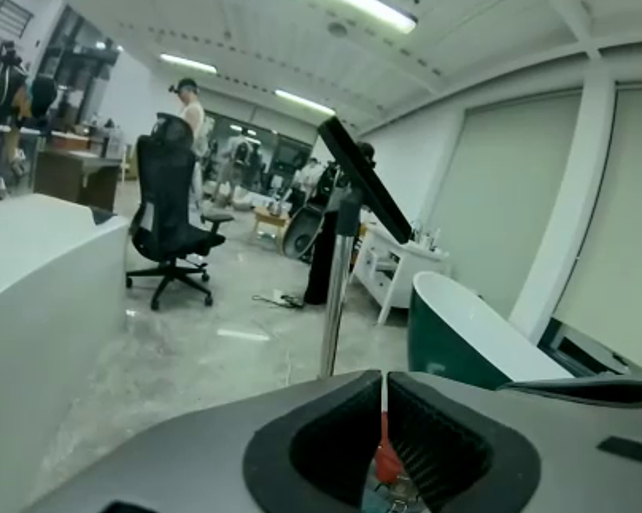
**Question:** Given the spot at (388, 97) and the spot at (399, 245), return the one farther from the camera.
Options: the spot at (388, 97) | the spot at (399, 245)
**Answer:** the spot at (388, 97)

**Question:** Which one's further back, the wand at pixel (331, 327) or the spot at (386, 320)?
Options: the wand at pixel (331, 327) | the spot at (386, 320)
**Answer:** the spot at (386, 320)

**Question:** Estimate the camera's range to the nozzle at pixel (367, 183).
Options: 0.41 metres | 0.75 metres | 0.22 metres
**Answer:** 0.41 metres

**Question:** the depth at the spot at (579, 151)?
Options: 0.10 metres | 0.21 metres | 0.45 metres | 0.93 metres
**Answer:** 0.93 metres

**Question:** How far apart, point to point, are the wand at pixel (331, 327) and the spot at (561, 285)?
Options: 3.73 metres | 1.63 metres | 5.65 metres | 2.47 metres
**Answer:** 1.63 metres

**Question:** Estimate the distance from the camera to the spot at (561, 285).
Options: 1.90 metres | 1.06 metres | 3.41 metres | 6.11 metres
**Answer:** 1.06 metres

